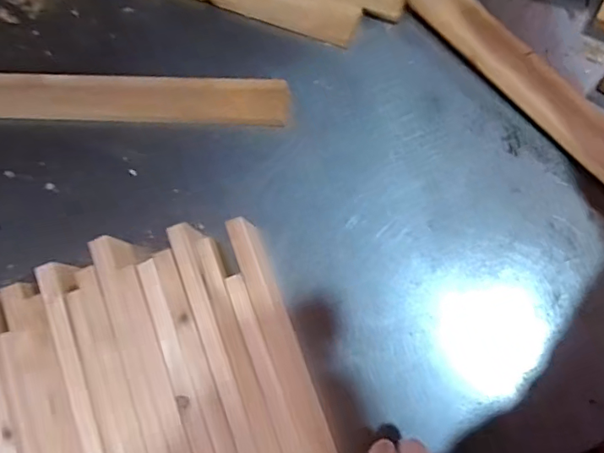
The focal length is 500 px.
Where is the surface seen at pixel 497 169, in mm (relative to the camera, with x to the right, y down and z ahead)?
(222, -65, 536)

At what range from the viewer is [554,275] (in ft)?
1.639

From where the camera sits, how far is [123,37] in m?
0.667

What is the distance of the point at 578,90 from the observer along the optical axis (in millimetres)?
533

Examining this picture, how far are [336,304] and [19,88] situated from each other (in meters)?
0.476

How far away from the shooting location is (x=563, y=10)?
1.823 ft

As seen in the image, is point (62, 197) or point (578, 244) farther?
point (62, 197)

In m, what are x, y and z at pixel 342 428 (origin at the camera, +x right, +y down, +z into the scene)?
(0.044, 0.204, 0.508)

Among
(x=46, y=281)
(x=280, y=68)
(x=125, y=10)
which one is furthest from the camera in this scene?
(x=125, y=10)

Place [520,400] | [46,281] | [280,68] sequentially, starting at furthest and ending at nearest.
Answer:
[280,68] → [46,281] → [520,400]

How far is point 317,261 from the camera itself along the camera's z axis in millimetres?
545

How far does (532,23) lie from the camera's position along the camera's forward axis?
56.4cm

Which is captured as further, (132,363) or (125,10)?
(125,10)

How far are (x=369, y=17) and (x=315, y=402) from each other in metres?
0.443

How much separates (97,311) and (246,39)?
35.3 centimetres

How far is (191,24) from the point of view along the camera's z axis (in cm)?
64.9

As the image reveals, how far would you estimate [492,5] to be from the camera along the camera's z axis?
58.4 centimetres

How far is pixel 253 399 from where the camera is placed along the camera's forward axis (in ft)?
1.583

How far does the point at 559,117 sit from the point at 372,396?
0.358 metres

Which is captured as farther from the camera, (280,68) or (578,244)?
(280,68)

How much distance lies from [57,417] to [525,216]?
1.678 feet

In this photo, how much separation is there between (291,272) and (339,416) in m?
0.156

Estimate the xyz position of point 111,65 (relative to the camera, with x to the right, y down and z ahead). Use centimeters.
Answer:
(-22.9, -19.9, 65.7)
